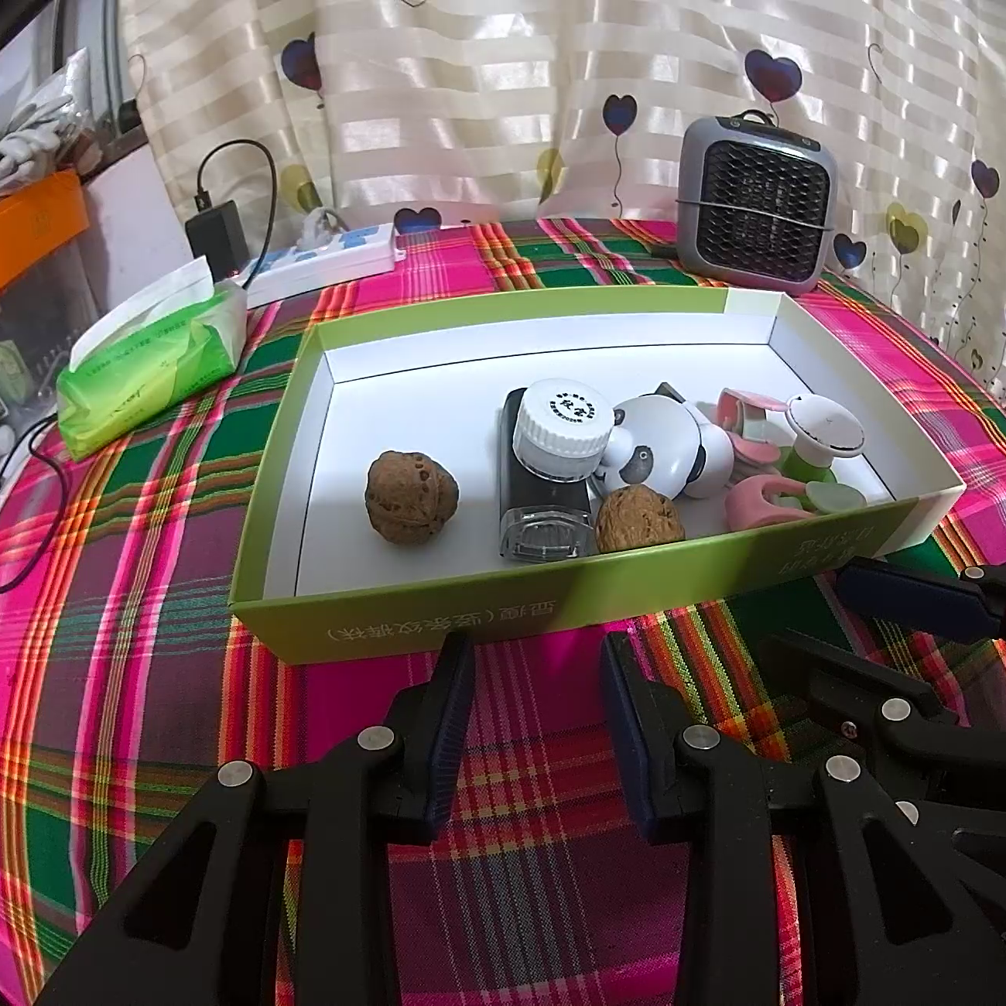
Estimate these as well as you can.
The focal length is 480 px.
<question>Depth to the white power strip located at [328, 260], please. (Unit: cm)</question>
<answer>Around 30.1 cm.</answer>
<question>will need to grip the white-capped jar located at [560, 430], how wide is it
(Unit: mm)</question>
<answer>Looks like 26 mm.</answer>
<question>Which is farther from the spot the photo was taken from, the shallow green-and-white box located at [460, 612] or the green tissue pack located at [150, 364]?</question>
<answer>The green tissue pack, by depth.</answer>
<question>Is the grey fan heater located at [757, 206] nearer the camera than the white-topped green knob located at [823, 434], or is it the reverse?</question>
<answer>The white-topped green knob is in front.</answer>
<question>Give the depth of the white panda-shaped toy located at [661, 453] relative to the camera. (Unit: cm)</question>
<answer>Around 14.2 cm.</answer>
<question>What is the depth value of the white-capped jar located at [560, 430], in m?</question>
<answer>Maybe 0.124 m.</answer>
